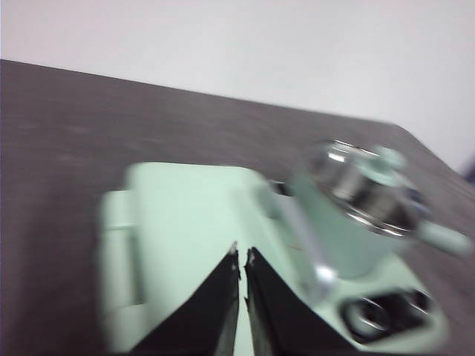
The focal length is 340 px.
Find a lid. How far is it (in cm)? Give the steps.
Location: (361, 179)
Opposite edges: (317, 149), (423, 215)
Apparent size = √((423 - 317)² + (215 - 149)²) = 125 px
True size ≈ 14.4 cm
Distance from the camera = focal length × true size / apparent size = 340 × 14.4 / 125 = 39.2 cm
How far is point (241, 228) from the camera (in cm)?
34.1
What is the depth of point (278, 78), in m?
0.818
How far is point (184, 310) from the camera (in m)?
0.081
